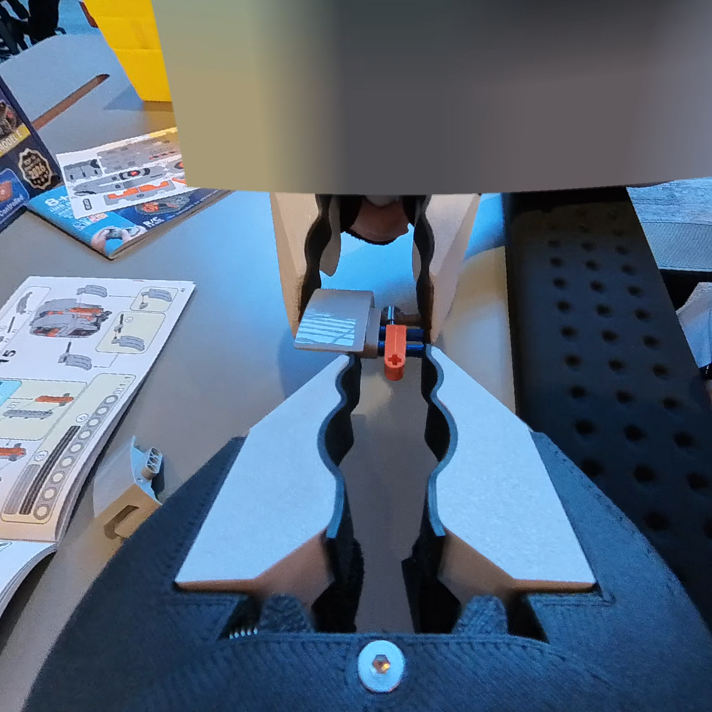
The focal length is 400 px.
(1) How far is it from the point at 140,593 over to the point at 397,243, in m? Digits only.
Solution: 0.296
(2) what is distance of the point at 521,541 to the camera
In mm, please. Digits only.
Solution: 64
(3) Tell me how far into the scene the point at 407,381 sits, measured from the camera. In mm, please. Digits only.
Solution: 237
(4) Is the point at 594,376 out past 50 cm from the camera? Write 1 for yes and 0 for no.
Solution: 0
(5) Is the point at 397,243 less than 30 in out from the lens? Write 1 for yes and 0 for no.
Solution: 1
